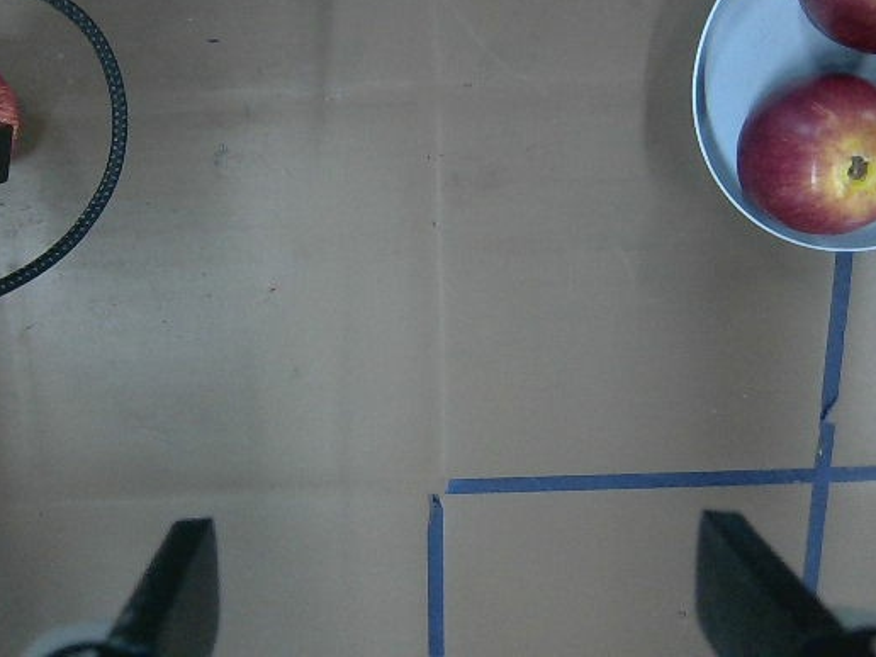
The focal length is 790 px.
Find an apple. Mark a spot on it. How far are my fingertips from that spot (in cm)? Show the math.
Where the fingertips would meet: at (452, 536), depth ≈ 16.0 cm
Apple: at (829, 148), depth ≈ 36.7 cm
Forward = object depth − fingertip depth = 36.7 − 16.0 = 20.7 cm
Right of the fingertips ≈ 19.2 cm
Down from the fingertips ≈ -10.6 cm
Straight-line distance = √(forward² + right² + down²) = √(20.7² + 19.2² + (-10.6)²) = 30.2 cm
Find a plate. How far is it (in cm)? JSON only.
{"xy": [761, 44], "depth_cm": 41.7}
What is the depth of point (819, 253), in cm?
44.8
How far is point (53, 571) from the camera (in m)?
0.489
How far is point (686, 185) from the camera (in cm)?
43.9
